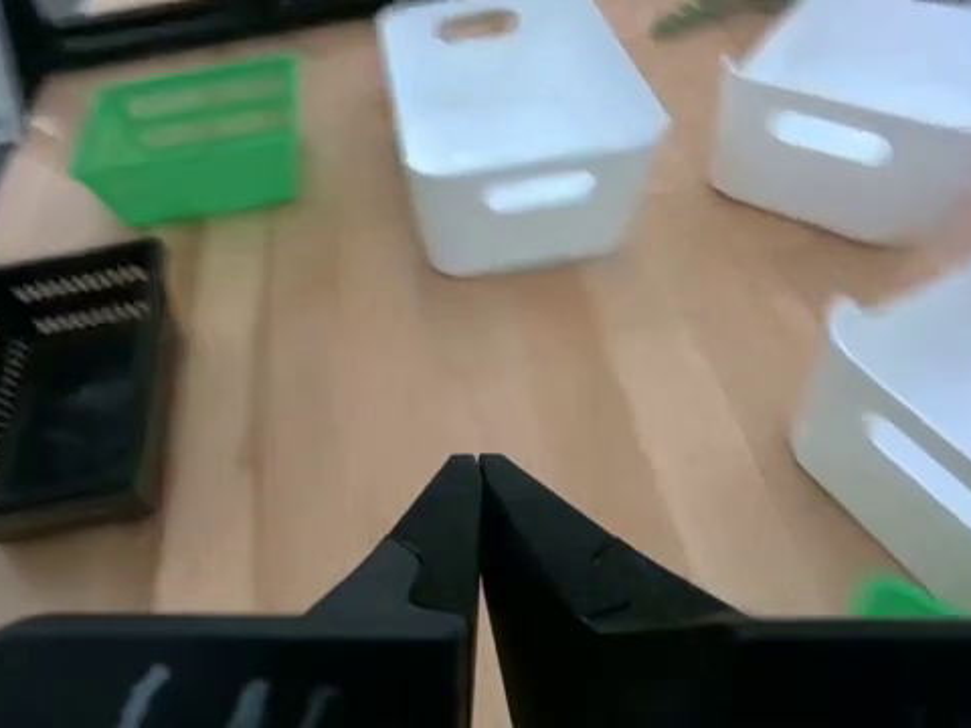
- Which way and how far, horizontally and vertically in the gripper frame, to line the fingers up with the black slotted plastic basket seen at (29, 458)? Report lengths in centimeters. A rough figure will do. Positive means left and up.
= [+21, -11]
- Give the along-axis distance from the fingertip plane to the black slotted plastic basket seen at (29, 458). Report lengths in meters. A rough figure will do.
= 0.21
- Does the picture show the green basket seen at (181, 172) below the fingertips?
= no
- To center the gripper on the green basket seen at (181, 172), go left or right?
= left
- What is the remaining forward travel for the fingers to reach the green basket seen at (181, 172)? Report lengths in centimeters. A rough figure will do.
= 34
